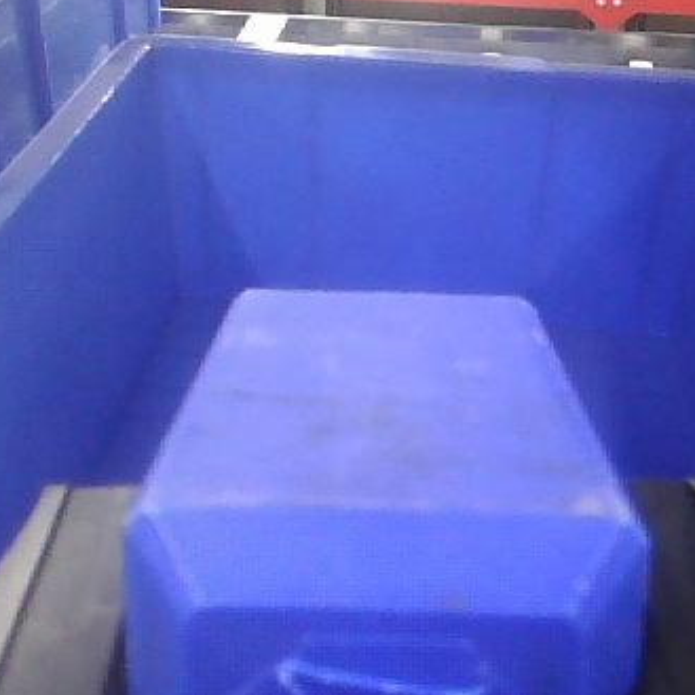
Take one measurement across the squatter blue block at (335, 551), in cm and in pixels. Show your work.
Physical size ≈ 3.7 cm
Endpoints: (129, 551), (645, 551)
Size in the image = 645 - 129 = 516 px
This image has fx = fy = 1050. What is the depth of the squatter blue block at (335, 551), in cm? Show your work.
Depth = focal length · physical size / size in the image = 1050 · 3.7 / 516 = 7.5 cm
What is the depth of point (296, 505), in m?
0.08
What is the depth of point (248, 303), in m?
0.11
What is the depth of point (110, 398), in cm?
54.2
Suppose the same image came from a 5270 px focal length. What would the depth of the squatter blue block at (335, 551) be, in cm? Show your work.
Depth = focal length · physical size / size in the image = 5270 · 3.7 / 516 = 37.8 cm
